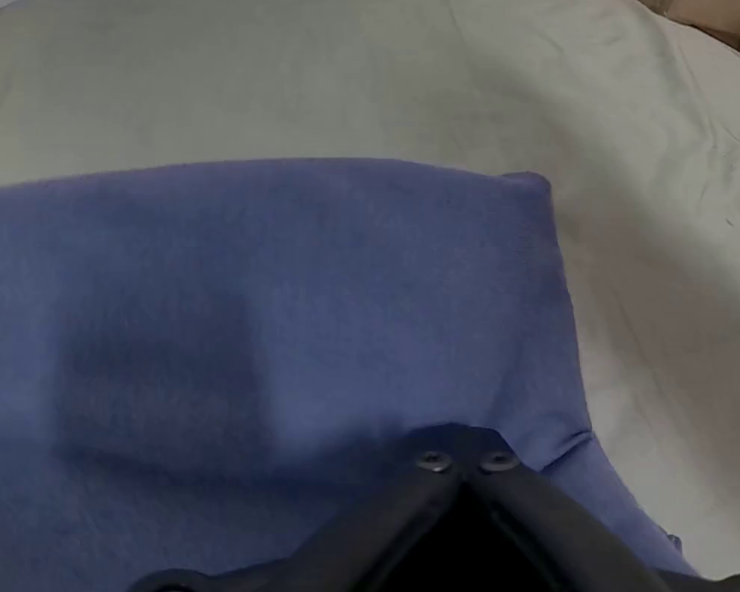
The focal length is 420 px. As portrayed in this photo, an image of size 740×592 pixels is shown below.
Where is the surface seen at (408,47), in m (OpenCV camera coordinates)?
(0.022, -0.187, 0.283)

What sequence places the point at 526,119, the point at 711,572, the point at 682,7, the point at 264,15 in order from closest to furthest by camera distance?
the point at 711,572
the point at 526,119
the point at 264,15
the point at 682,7

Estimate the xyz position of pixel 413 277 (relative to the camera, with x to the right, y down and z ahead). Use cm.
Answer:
(1.3, -0.5, 12.6)

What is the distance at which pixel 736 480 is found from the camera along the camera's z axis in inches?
4.14

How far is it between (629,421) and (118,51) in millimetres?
447

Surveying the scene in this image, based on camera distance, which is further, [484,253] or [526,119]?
[526,119]

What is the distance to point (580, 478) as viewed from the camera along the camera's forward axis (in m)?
0.107

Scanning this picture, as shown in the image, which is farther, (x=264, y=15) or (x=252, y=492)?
(x=264, y=15)

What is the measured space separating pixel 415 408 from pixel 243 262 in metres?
0.066

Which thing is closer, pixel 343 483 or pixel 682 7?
pixel 343 483

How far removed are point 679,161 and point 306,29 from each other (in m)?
0.304

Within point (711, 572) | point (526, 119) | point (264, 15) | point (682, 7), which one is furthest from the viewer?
point (682, 7)

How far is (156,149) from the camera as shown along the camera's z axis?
212 mm

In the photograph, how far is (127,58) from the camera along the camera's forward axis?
28.9cm

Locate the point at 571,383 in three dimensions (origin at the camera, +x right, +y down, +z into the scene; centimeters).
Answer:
(6.2, 2.9, 12.2)

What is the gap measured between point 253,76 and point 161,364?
213 mm

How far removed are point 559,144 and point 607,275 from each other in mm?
95

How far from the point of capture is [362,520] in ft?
0.247

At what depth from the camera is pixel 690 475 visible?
11.0 cm

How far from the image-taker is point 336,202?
13.2 centimetres

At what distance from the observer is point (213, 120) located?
226 millimetres

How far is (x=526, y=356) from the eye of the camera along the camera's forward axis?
12.3cm

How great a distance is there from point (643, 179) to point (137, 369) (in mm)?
254
